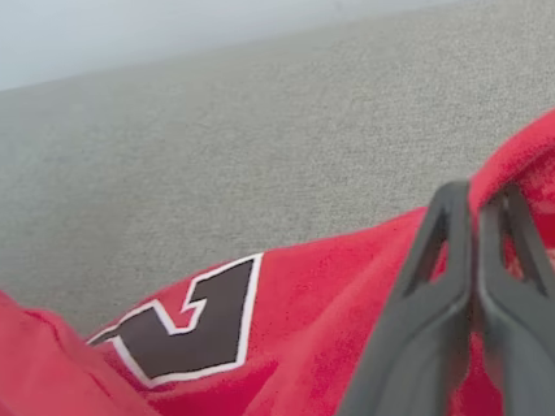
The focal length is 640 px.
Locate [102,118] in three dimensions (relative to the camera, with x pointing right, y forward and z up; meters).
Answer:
(-0.109, 0.476, 0.059)

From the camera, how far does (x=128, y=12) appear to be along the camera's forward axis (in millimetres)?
692

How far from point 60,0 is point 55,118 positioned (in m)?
0.253

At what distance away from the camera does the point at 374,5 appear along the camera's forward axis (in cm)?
56.9

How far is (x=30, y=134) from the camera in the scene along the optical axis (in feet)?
1.678

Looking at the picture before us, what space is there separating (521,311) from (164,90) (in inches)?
16.37

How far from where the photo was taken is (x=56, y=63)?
790 mm

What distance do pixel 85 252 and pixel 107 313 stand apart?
0.172 ft

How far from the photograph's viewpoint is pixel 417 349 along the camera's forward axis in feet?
0.244

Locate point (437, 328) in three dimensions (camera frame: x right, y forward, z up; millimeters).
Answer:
(19, 77, -15)

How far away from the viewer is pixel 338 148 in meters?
0.321

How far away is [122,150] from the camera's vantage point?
16.73 inches

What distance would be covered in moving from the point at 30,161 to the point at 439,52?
27.6cm

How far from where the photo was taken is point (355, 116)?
33.4 centimetres

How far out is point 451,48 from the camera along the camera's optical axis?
34.0cm

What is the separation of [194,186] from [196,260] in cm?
5.5

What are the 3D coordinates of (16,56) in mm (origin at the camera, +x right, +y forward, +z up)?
(-270, 806, 165)

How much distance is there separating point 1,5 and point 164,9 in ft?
0.593
